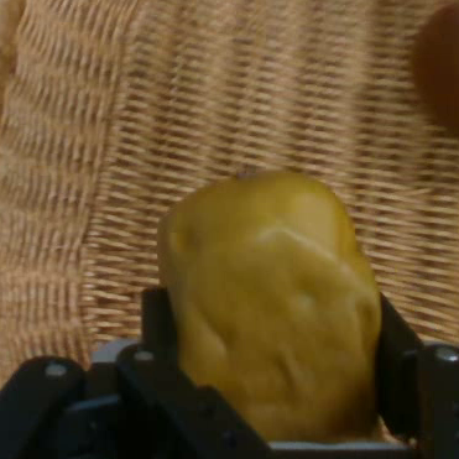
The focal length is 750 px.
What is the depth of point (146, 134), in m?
0.344
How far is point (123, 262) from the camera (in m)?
0.333
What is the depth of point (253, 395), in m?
0.152
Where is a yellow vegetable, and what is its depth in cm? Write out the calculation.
Pixel: (265, 270)
Opposite edges: (178, 330), (377, 294)
Span in the image = √((377 − 178)² + (330 − 294)²) = 202 px
True span ≈ 4.2 cm
Distance from the camera = focal length × true span ÷ span in the image = 750 × 4.2 ÷ 202 = 15.6 cm
